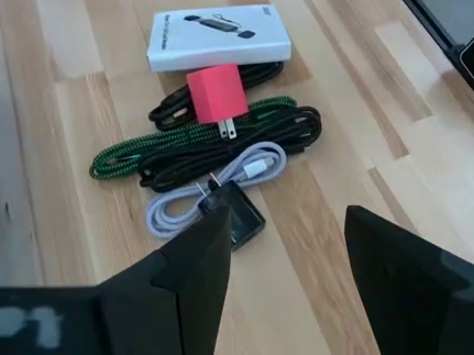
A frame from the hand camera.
- gripper tip distance to the red plug: 16.7 centimeters
